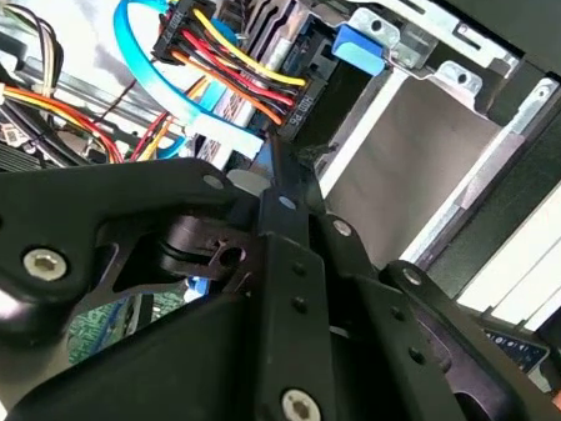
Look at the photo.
nearest pick (the spot at pixel (x=93, y=86), the red-and-yellow power leads @ (x=225, y=54)): The red-and-yellow power leads @ (x=225, y=54).
the spot at pixel (x=55, y=335) range from camera: 7.1 cm.
farther of the spot at pixel (x=534, y=81) and the spot at pixel (x=452, y=135): The spot at pixel (x=452, y=135).
proximity winner the spot at pixel (x=174, y=382) vs the spot at pixel (x=419, y=224): The spot at pixel (x=174, y=382).
lens-to-spot at pixel (x=203, y=405) distance: 6.7 cm.
